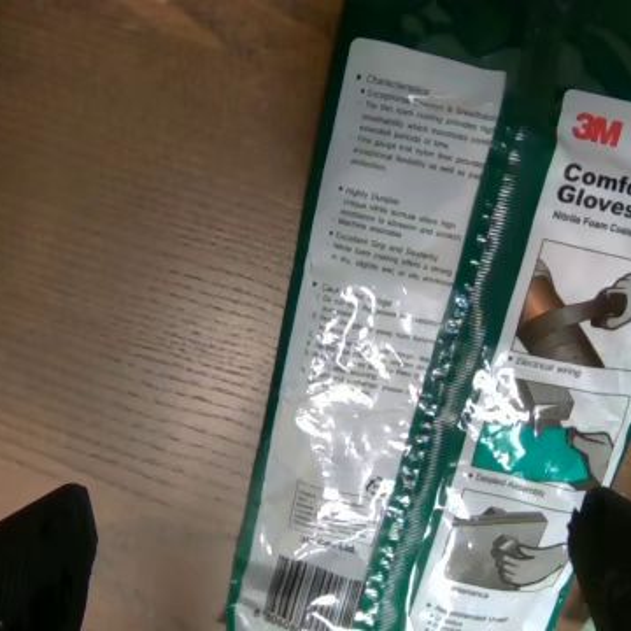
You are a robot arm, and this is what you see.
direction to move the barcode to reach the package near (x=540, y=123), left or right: right
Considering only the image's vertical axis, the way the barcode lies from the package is down.
